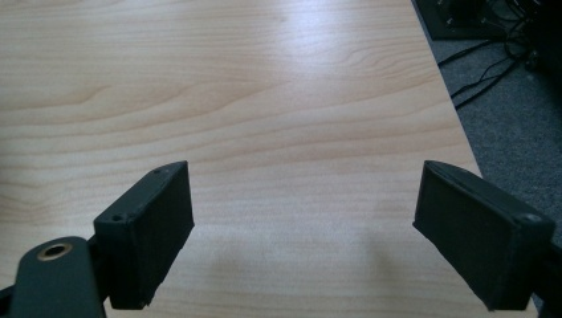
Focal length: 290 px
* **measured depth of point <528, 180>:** 90 cm
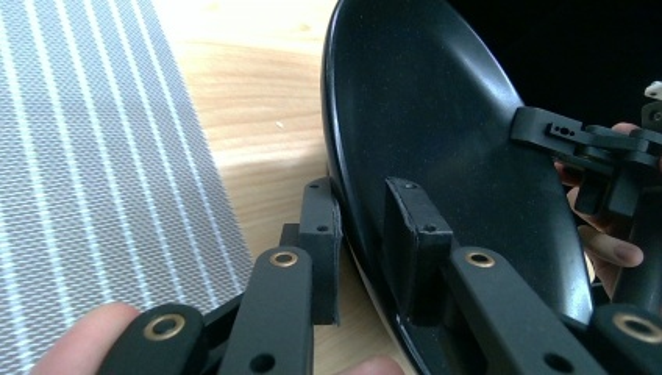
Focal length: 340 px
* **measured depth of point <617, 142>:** 20 cm
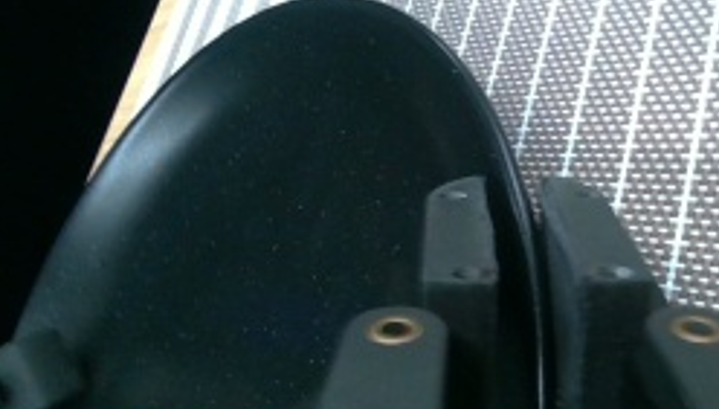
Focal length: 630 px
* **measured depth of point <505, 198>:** 9 cm
